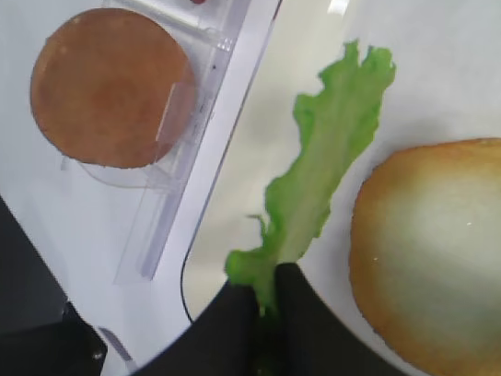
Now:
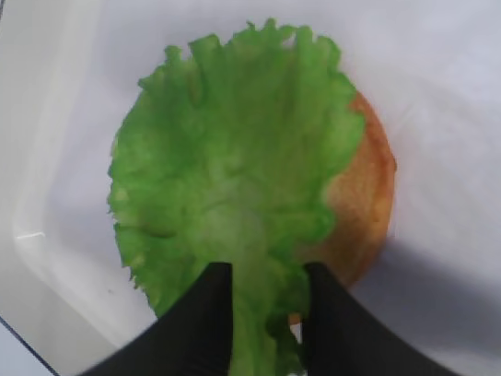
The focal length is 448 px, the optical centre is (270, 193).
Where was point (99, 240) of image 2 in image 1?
hidden
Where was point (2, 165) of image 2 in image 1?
[226, 221]
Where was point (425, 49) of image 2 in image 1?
out of view
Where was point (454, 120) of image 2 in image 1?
out of view
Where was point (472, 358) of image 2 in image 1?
out of view
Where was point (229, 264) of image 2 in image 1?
on the gripper
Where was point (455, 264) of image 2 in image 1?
out of view
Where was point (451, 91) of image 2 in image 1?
out of view
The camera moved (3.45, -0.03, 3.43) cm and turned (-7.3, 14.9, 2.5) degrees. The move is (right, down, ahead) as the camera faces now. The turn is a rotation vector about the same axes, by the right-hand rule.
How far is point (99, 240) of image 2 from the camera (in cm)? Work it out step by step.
Match in image 1: hidden, so can't triangulate
Depth ≈ 21.0 cm
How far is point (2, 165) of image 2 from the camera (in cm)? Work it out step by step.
Match in image 1: (226, 221)
Lens distortion: small
With the camera's turn undone = (226, 221) rotated by (7.3, -14.9, -2.5) degrees = (102, 168)
Disparity in x = 102 - 2 = 100 px
Pixels from centre = 102 - 270 = -168 px
Depth = (focal length * move right - pixels from centre * move ahead) / disparity = (448 * 3.45 - (-168) * 3.43) / 100 = (1545.6 - (-576.24)) / 100 = 2121.84 / 100 = 21.2 cm
